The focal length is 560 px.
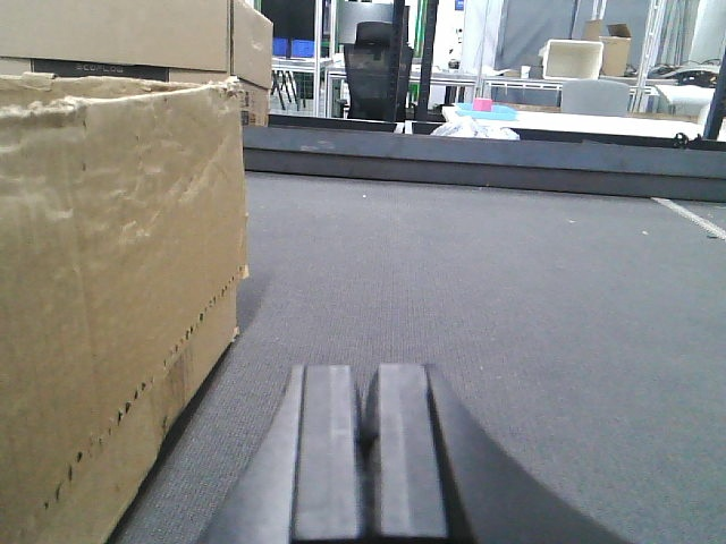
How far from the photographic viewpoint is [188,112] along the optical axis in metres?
0.312

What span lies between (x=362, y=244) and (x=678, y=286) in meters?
0.345

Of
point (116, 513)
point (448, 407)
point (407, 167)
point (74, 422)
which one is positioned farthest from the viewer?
point (407, 167)

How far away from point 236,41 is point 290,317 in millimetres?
633

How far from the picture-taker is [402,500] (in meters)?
0.075

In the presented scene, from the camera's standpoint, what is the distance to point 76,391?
208 millimetres

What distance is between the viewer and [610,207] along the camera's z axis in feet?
2.893

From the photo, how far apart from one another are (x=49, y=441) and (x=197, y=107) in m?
0.200

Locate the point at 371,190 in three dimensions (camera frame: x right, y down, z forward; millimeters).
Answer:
(12, -103, 923)

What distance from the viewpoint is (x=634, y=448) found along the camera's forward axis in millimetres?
343

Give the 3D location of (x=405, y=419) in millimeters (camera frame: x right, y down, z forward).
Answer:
(7, 27, 91)

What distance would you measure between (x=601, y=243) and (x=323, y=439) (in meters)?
0.709

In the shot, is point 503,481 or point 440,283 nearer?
point 503,481

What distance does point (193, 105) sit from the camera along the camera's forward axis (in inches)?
12.57

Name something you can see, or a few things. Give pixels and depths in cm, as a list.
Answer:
- frayed box (115, 296): 22.7 cm
- dark deck (477, 296): 55.0 cm

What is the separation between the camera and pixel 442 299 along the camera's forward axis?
0.539 metres

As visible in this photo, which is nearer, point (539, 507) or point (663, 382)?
point (539, 507)

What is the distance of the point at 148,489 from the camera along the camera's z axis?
0.942ft
